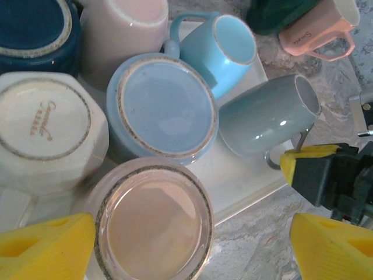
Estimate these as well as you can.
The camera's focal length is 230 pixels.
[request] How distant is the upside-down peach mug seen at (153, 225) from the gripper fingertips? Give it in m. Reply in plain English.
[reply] The Euclidean distance from the gripper fingertips to the upside-down peach mug seen at (153, 225) is 0.046 m.
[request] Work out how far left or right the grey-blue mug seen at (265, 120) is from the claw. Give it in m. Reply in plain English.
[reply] The horizontal offset in the image from the tool tip to the grey-blue mug seen at (265, 120) is 0.078 m right.
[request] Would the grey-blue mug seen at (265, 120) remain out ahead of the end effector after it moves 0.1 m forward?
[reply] yep
